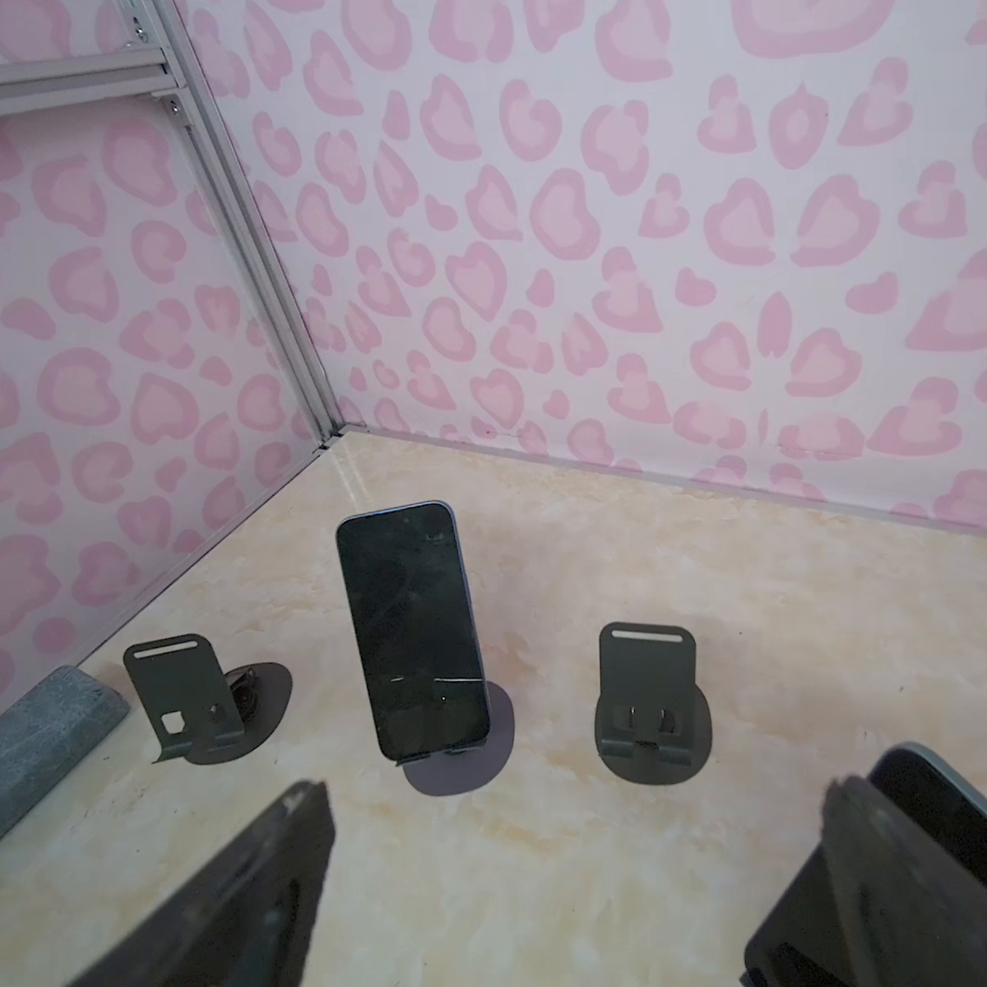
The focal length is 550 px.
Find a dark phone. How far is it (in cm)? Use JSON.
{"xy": [404, 570], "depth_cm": 33.5}
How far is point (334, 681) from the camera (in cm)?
45.7
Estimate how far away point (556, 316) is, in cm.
57.2
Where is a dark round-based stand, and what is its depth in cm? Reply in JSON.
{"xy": [447, 772], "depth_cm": 38.7}
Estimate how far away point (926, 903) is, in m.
0.067
